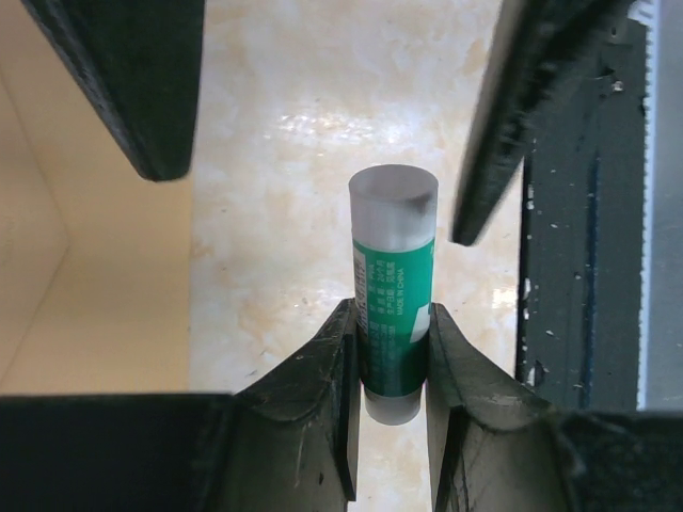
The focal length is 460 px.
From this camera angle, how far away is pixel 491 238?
0.303 m

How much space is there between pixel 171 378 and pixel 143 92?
18.8 cm

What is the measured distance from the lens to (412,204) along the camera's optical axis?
0.093 m

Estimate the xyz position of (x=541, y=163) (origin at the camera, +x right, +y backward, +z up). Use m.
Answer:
(0.143, -0.315, 0.066)

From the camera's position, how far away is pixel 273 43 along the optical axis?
0.838 ft

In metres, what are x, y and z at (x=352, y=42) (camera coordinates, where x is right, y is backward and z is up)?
(0.007, -0.270, 0.125)

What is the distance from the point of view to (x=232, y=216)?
0.250m

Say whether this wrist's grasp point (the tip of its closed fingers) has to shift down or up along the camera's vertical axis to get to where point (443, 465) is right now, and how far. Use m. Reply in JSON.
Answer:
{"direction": "down", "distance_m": 0.022}

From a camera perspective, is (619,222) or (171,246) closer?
(171,246)

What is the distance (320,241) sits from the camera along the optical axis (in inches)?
10.43

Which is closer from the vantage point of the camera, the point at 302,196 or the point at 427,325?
the point at 427,325

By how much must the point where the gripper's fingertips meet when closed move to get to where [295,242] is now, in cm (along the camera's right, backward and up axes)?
(-4.2, -11.2, 2.7)

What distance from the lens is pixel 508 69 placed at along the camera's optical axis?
0.054 m

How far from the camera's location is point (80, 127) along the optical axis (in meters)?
0.226

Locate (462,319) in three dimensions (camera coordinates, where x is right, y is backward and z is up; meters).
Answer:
(0.080, -0.296, -0.042)

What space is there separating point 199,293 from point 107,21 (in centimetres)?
18.6

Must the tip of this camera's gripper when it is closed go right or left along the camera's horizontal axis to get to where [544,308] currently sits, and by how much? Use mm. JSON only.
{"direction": "right", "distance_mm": 129}

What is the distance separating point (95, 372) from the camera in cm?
22.9

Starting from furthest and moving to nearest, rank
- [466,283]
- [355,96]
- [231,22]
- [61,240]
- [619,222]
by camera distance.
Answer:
[619,222], [466,283], [355,96], [231,22], [61,240]

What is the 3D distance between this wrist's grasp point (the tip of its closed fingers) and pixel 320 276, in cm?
12.0

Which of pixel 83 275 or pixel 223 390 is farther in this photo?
pixel 223 390

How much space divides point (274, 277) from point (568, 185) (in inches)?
8.75

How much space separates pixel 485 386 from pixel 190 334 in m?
0.194

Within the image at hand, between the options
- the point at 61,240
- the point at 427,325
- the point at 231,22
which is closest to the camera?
the point at 427,325

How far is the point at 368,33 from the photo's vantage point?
0.273 m

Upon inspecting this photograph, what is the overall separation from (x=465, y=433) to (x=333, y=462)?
0.101 ft

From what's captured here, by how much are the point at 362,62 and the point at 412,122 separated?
0.151ft
